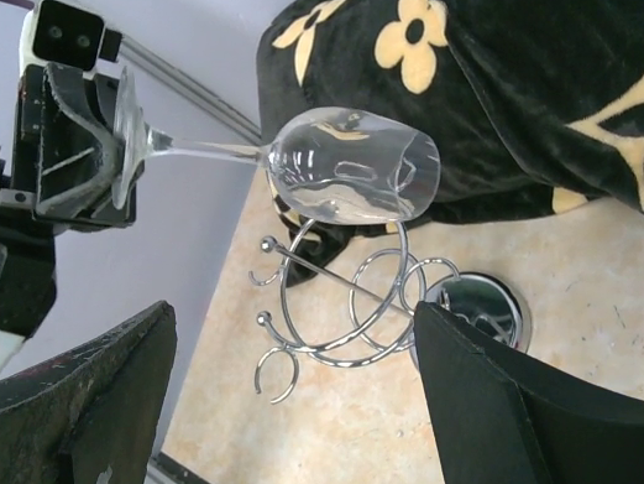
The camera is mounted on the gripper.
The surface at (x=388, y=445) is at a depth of 58.6cm.
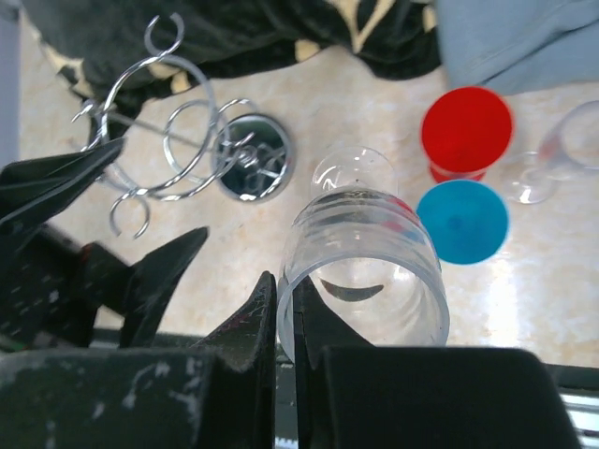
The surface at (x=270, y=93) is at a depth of 59.9cm.
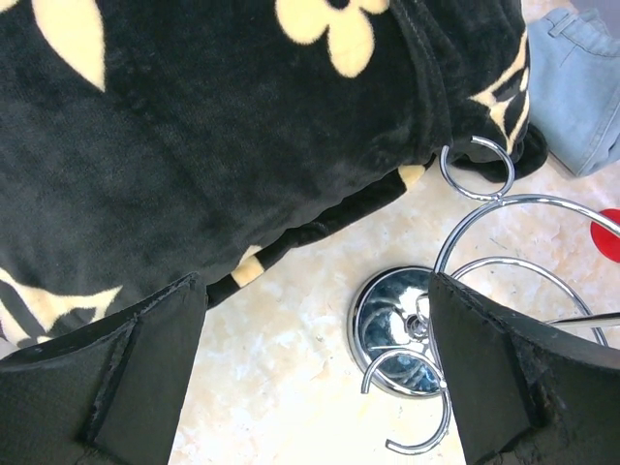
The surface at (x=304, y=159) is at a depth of 31.8cm.
